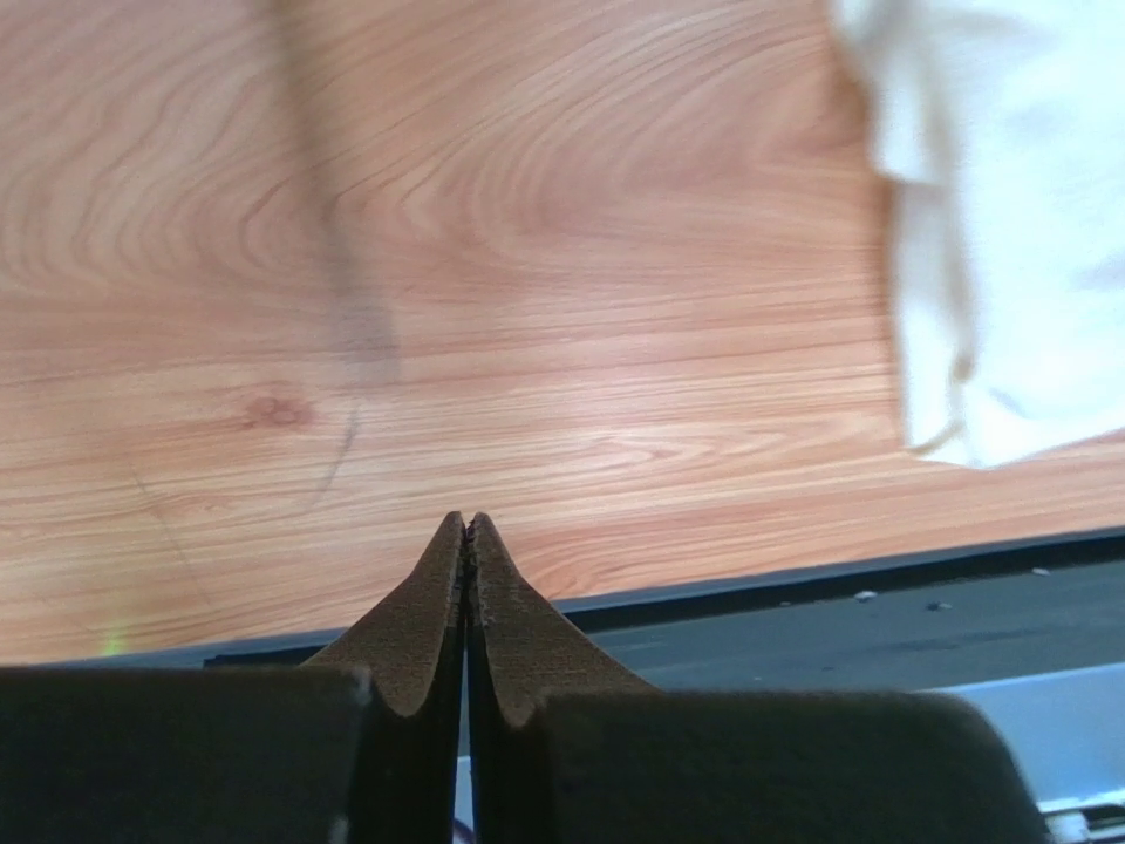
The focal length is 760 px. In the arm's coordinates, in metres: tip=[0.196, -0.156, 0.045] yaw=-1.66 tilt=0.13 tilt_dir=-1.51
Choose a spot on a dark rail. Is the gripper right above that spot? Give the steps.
Dark rail: at (943, 598)
Where the gripper would land: (446, 378)
Gap right in the image ≈ 0.200 m
Gap up in the image ≈ -0.147 m
Image right, in the arm's axes = (cos(yaw), sin(yaw)) = (cos(-1.66), sin(-1.66)) = (-0.089, -0.996)
Image up, in the arm's axes = (-sin(yaw), cos(yaw)) = (0.996, -0.089)
Move = gap right × image right + gap up × image up = 0.200 × (-0.089, -0.996) + (-0.147) × (0.996, -0.089) = (-0.164, -0.186) m
New position = tip + move = (0.196, -0.156) + (-0.164, -0.186) = (0.032, -0.342) m
Length of the move = √((-0.164)² + (-0.186)²) = 0.248 m
Lined up (within 0.02 m)? 0.248 ≥ 0.02, so no
